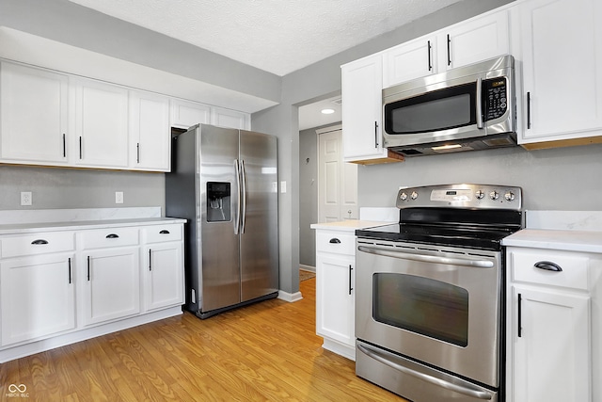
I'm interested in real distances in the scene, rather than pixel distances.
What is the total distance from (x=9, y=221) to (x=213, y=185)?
1627mm

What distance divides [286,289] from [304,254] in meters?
1.69

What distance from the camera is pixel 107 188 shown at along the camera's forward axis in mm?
3090

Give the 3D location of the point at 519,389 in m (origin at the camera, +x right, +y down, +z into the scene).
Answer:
(1.01, 0.86, 1.46)

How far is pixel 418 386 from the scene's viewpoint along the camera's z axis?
1.73 m

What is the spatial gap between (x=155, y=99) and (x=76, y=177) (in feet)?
3.39

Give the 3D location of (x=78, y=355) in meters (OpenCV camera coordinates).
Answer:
(-1.61, 1.11, 2.29)

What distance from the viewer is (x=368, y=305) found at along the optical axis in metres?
1.99

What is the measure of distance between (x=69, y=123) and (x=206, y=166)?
3.75 ft

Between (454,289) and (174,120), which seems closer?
(454,289)

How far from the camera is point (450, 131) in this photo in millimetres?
1912

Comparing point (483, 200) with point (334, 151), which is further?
point (334, 151)

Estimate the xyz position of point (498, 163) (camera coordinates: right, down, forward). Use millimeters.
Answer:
(1284, -245, 2064)

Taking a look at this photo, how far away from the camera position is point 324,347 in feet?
7.86

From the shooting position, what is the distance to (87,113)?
2.74 m

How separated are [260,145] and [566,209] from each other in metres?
2.64

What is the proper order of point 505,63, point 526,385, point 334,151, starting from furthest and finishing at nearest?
point 334,151 → point 505,63 → point 526,385

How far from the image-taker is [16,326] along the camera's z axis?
7.19 feet

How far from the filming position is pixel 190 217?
10.0 feet

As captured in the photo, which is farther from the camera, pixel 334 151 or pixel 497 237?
pixel 334 151

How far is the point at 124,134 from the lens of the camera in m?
2.95

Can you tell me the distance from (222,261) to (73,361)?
4.34 feet

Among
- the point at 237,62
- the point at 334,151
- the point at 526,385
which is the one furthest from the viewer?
the point at 334,151
